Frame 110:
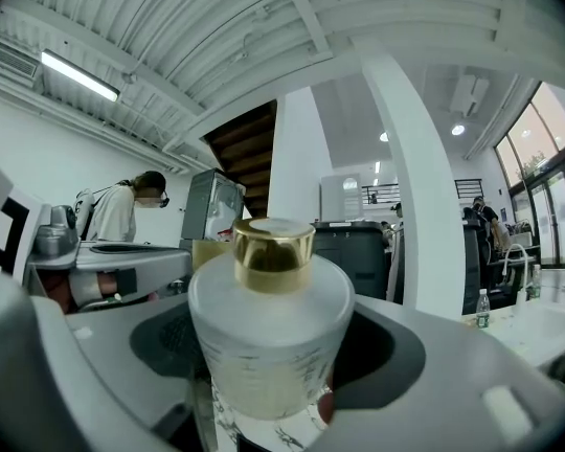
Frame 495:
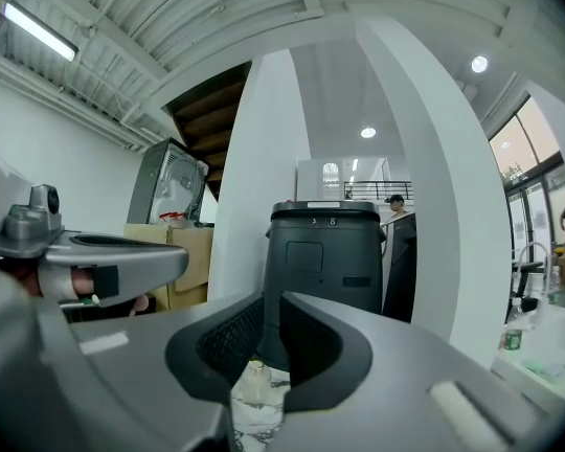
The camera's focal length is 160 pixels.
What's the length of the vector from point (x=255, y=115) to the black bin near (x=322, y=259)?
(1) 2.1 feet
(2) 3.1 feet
2
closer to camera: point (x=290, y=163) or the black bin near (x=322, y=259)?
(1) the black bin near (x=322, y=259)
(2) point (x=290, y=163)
1
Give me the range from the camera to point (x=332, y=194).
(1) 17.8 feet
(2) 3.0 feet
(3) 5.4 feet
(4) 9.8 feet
3
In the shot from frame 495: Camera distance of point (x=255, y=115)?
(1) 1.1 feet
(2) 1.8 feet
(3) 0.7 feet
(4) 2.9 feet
4
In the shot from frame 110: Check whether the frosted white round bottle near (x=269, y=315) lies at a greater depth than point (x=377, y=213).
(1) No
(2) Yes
1
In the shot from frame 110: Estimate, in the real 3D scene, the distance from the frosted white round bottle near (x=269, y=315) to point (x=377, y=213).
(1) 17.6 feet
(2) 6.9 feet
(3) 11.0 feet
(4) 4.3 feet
1
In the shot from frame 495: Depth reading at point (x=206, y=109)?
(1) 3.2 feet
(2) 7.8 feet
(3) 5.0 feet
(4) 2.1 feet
3
